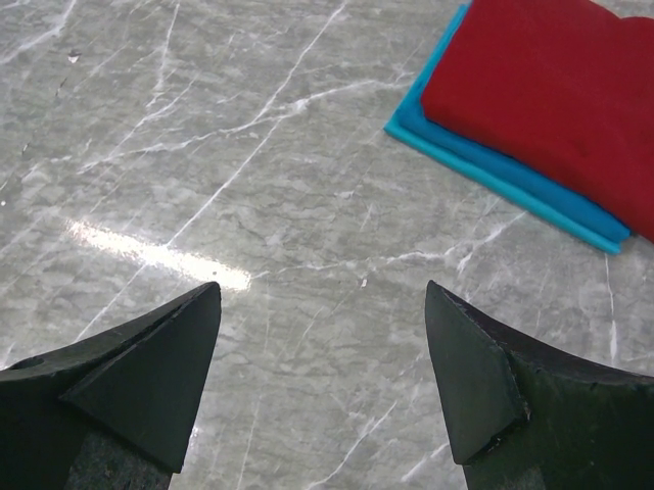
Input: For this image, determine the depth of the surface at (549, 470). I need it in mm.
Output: Close to 66 mm.
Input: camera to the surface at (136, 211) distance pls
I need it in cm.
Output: About 35.6 cm from the camera.
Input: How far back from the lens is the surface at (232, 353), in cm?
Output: Somewhere near 32.7 cm.
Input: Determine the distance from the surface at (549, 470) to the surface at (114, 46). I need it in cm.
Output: roughly 48.8 cm
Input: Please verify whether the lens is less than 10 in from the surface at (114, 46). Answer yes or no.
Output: No
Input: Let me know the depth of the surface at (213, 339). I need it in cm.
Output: Maybe 14.2 cm.
